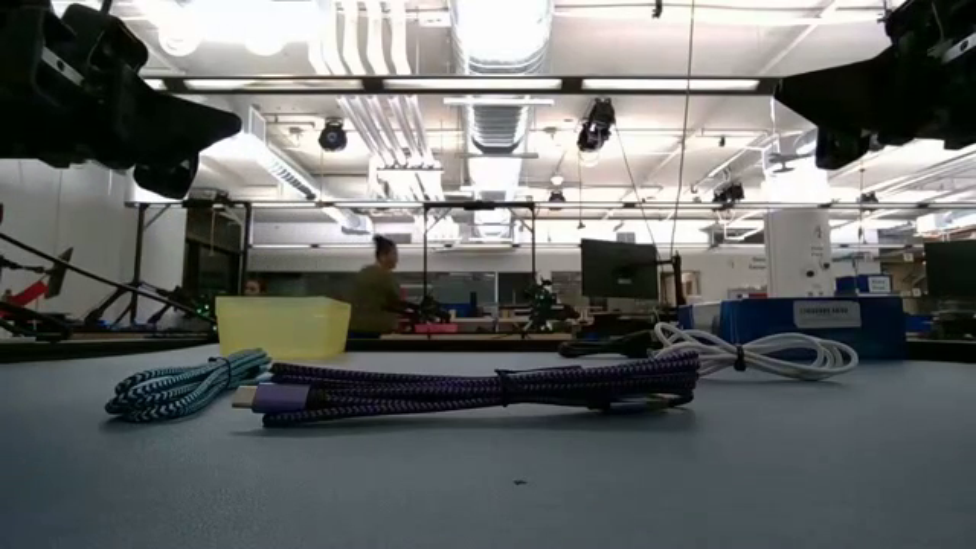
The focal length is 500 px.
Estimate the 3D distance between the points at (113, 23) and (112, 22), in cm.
0.2
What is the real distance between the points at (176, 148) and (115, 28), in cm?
9.8
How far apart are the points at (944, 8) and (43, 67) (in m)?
0.589
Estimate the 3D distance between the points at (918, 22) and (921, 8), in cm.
0.9
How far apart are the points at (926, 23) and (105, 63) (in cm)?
61.1
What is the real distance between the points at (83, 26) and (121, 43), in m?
0.025
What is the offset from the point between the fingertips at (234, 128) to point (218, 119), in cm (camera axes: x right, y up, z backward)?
-0.8, 0.5, 0.7
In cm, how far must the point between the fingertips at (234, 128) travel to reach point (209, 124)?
1.6
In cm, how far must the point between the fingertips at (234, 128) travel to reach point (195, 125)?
2.5
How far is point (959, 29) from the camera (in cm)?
34.8
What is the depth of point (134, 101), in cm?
35.9
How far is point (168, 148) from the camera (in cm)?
36.9
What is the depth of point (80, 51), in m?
0.358
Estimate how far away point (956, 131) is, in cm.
35.8
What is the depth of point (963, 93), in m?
0.300
